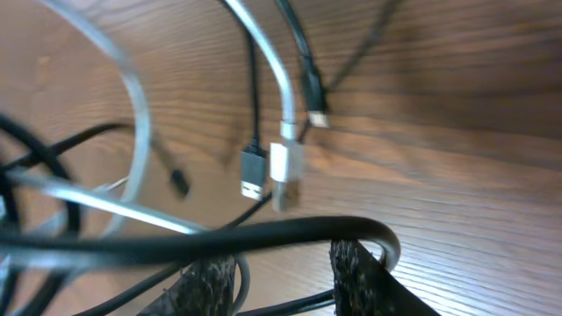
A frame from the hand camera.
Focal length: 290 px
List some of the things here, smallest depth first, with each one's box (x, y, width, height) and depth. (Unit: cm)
1. black USB cable: [4, 122, 187, 76]; 31.9 cm
2. white USB cable: [39, 0, 112, 235]; 37.8 cm

